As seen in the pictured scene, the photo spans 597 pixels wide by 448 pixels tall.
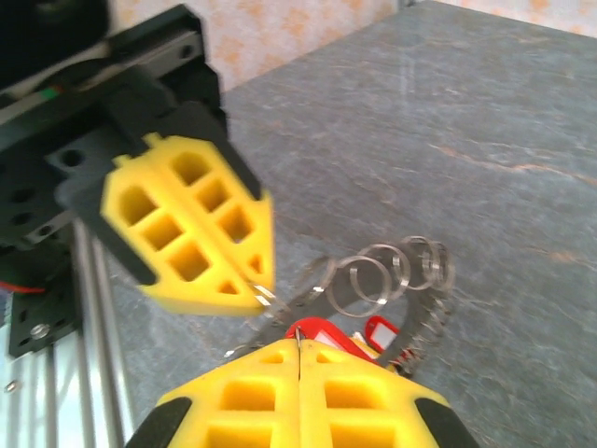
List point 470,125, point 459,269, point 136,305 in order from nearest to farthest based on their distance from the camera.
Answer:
point 459,269
point 136,305
point 470,125

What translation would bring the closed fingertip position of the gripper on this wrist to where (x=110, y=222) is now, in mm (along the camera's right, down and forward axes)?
(-58, -35, 15)

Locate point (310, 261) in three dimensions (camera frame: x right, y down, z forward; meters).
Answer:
(0.008, 0.039, 0.351)

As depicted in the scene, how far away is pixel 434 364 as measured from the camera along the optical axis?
26.5cm

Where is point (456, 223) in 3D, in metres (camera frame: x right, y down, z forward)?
(0.146, 0.002, 0.344)

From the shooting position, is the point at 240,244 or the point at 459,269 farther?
the point at 459,269

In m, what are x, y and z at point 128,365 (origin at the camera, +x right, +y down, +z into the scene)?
(-0.153, 0.127, 0.318)

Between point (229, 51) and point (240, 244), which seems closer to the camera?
point (240, 244)

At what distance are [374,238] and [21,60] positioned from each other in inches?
11.95

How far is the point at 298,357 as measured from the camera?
0.080m

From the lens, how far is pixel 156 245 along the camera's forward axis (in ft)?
0.373

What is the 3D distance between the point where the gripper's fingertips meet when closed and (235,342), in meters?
0.235

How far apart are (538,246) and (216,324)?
11.34 inches

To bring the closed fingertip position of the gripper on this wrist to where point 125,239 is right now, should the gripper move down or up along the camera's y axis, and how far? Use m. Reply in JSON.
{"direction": "up", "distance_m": 0.030}

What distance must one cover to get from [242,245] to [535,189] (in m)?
0.337

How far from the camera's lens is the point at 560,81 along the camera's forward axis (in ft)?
1.493

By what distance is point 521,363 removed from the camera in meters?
0.252

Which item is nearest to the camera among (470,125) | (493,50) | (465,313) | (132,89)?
(132,89)

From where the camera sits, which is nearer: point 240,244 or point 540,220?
point 240,244

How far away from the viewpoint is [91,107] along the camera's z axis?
0.114 metres

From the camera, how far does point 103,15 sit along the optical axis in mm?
94

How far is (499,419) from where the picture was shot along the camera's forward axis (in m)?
0.233

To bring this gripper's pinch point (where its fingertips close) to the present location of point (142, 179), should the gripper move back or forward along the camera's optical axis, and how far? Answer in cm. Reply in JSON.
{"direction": "forward", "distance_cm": 1.9}

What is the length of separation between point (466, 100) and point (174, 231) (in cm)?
46.4

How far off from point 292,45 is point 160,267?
720 millimetres

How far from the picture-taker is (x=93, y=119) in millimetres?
116

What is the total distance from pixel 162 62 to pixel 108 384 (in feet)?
0.954
